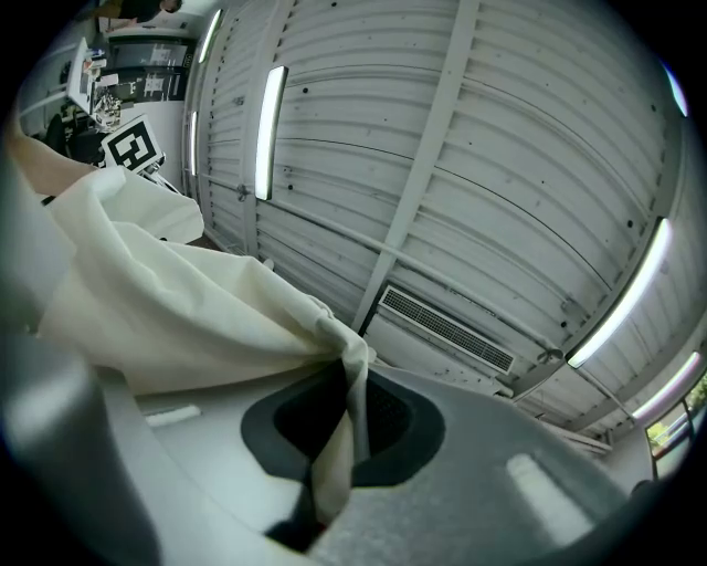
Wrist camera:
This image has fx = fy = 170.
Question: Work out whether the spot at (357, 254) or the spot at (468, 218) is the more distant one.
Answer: The spot at (357, 254).

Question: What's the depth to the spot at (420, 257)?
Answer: 1.26 meters.

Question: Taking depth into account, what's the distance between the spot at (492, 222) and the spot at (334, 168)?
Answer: 1.30 meters.

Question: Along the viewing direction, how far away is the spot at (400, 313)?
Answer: 1.23 meters.

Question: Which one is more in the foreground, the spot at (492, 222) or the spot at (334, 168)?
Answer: The spot at (492, 222).

